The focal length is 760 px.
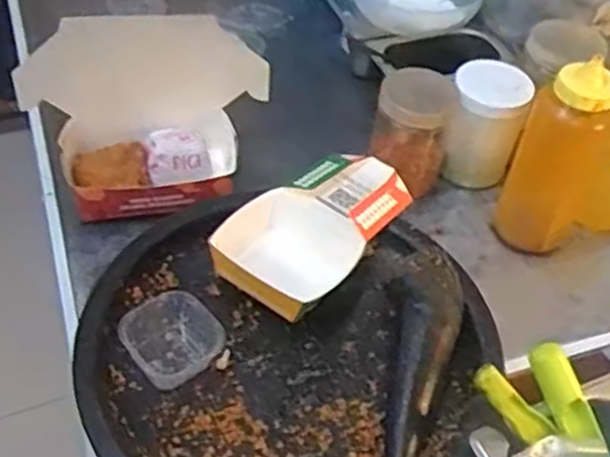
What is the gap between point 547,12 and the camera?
920mm

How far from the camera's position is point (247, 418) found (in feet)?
2.084

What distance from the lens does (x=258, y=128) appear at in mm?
933

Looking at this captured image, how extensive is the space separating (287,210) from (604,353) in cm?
35.4

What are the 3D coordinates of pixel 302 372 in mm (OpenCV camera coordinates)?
(-2, 128, 672)

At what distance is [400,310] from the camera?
686 mm

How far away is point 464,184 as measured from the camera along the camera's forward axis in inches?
35.80

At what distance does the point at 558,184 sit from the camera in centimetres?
80.2

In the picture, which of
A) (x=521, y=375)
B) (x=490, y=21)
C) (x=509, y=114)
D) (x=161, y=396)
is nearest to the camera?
(x=161, y=396)

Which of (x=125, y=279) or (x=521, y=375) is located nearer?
(x=125, y=279)

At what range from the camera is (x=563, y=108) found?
2.454ft

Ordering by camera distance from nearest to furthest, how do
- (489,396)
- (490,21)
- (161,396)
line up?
(489,396), (161,396), (490,21)

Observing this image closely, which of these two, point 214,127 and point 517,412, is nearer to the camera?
point 517,412

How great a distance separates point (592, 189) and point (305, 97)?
0.392 m

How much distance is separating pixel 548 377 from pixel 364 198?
0.857ft

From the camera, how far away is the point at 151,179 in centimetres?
81.6

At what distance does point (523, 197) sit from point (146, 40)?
1.411ft

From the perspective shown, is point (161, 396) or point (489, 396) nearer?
point (489, 396)

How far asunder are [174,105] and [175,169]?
0.247ft

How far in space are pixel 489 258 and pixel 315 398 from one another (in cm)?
30.8

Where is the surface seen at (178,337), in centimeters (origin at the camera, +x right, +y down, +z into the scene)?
(-11.0, 9.5, 65.8)

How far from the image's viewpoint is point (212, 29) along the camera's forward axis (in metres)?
0.783

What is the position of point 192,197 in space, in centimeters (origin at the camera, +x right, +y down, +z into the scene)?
(-11.8, -3.3, 79.3)
